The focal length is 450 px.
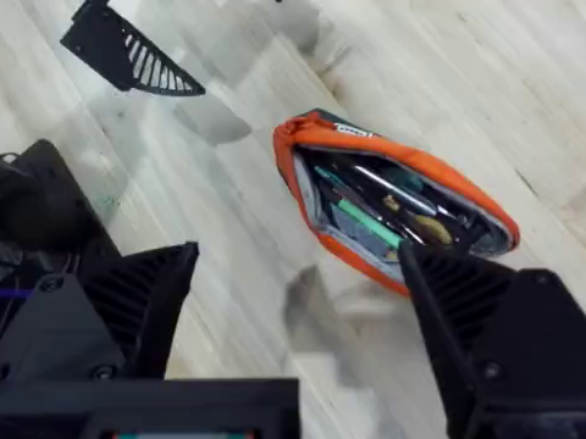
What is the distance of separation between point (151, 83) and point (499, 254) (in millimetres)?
317

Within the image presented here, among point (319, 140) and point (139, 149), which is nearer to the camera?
point (319, 140)

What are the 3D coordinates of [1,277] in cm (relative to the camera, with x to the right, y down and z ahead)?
(-89.6, 17.8, 137.6)

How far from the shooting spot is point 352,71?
46.0 cm

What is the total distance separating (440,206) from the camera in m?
0.391

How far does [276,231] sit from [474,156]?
208mm

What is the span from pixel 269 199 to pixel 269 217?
0.019m

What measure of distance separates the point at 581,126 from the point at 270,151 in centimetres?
29.8

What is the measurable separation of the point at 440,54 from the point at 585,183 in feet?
0.600

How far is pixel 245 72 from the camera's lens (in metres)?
0.484

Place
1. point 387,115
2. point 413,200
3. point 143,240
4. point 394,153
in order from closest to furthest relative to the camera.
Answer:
point 394,153, point 413,200, point 387,115, point 143,240

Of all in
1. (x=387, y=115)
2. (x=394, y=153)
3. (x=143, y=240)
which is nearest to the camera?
(x=394, y=153)

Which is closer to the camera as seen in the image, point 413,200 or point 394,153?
point 394,153

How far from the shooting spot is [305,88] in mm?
469

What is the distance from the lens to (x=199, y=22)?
1.644 feet

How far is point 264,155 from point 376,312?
0.198 m

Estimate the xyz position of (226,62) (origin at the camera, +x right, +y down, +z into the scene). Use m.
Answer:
(-0.073, -0.173, 0.490)

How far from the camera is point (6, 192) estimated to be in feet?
1.227

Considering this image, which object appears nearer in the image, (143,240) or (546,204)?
(546,204)

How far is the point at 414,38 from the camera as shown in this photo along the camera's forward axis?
0.450 metres

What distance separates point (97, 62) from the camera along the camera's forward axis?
1.026 ft

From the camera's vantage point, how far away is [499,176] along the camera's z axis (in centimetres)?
42.3

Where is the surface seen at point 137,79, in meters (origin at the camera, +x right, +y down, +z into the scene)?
(-0.116, -0.105, 0.332)
